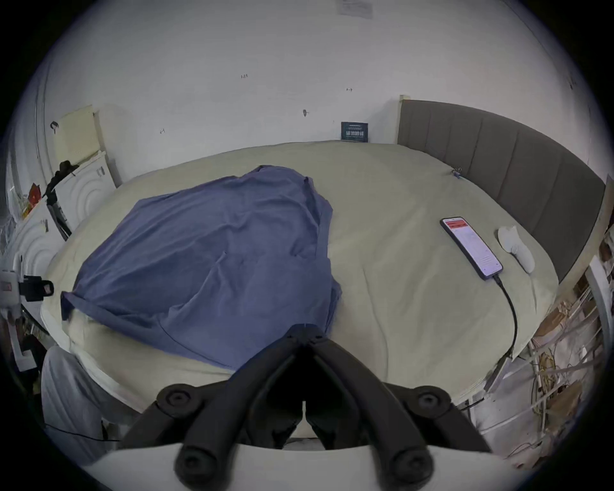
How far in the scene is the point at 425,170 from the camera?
1.650 feet

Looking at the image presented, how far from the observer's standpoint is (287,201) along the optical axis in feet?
1.17

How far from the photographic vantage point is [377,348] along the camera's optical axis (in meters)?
0.17

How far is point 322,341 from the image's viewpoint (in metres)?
0.09

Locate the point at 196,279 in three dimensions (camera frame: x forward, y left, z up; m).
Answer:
(0.228, 0.159, -0.048)

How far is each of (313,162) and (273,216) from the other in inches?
14.73

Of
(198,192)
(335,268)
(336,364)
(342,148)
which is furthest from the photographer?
(342,148)

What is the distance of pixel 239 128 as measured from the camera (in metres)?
0.91

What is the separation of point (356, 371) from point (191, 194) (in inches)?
21.35

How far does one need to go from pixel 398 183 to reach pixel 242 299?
0.47 meters

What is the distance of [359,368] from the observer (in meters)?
0.06

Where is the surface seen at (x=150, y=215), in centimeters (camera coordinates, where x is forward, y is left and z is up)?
(37.0, 42.8, 8.4)

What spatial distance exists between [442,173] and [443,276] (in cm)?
45.6

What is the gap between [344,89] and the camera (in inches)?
31.26

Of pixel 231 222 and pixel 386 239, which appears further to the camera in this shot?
pixel 231 222

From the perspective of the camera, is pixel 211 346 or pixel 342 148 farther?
pixel 342 148

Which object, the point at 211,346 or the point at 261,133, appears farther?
the point at 261,133

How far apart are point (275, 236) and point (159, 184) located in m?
0.75

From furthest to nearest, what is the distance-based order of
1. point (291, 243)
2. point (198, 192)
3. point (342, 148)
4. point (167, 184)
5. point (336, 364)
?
point (342, 148) → point (167, 184) → point (198, 192) → point (291, 243) → point (336, 364)

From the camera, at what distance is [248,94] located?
2.556 feet

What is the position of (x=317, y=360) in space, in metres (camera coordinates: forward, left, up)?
(0.073, -0.005, -0.053)

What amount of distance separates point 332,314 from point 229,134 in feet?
3.86

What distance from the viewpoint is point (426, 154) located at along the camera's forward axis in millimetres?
634
